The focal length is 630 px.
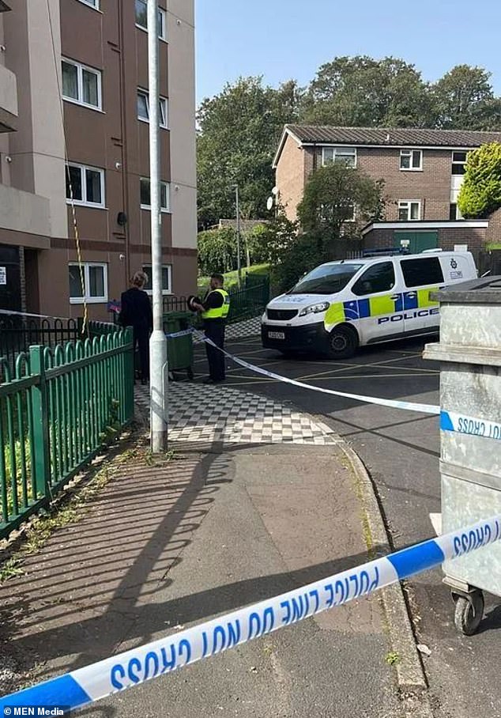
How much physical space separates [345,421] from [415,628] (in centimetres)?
474

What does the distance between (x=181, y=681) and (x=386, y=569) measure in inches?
43.3

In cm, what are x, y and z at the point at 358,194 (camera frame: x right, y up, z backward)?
(428, 653, -2494)

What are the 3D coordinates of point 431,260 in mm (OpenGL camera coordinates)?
(4165, 2260, -14445)

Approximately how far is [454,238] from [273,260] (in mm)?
9910

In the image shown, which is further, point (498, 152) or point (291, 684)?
point (498, 152)

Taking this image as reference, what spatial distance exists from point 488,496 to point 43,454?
3068 millimetres

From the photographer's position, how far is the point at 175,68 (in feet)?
69.4

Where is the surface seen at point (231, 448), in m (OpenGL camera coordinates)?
(-0.20, -0.90, -6.34)

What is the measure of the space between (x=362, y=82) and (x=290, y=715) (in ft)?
250

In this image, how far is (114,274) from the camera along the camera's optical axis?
18.5 m

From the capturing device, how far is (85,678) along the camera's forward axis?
1657 millimetres

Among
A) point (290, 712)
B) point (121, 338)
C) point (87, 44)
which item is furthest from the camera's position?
point (87, 44)

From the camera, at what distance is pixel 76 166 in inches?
671

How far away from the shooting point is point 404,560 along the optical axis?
2.36m

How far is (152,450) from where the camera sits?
611 centimetres

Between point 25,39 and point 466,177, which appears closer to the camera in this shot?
point 25,39

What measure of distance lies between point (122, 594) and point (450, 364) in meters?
2.14

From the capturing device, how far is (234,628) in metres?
1.95

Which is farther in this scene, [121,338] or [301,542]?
[121,338]

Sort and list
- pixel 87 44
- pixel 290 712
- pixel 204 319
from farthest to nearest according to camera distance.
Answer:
pixel 87 44 > pixel 204 319 > pixel 290 712

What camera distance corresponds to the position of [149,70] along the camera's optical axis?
5.86 m

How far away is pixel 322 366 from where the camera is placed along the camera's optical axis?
1217 centimetres
